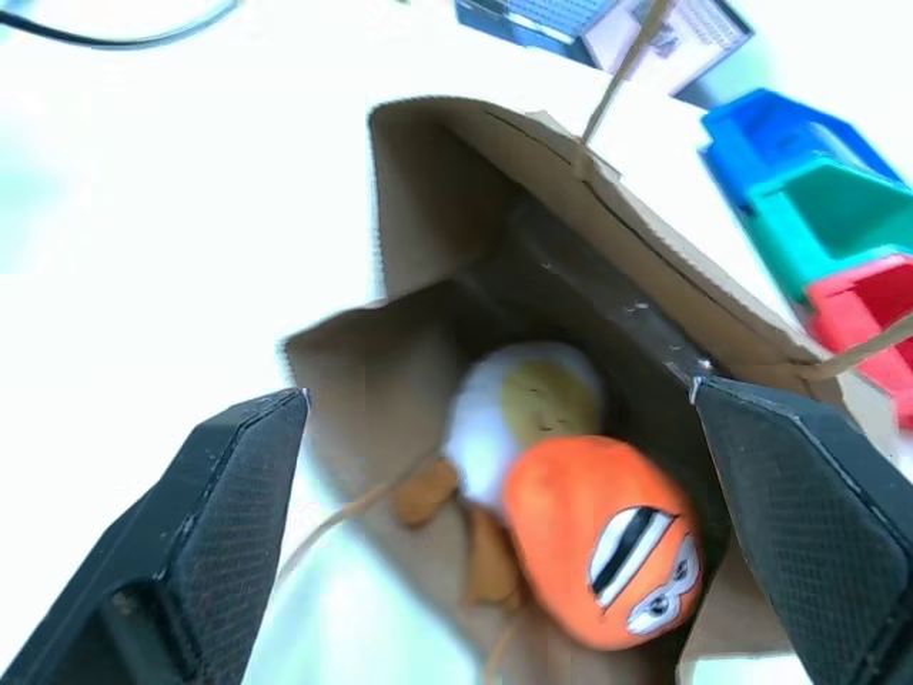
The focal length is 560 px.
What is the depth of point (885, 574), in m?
0.058
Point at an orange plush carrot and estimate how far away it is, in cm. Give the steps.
Pixel: (604, 528)
Edge pixels: (525, 567), (688, 505)
Apparent size = √((688 - 525)² + (567 - 505)²) = 174 px
Actual size ≈ 6.7 cm
Depth = focal length · actual size / apparent size = 560 · 6.7 / 174 = 21.6 cm
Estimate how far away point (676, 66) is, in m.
0.890
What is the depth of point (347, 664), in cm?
20.4
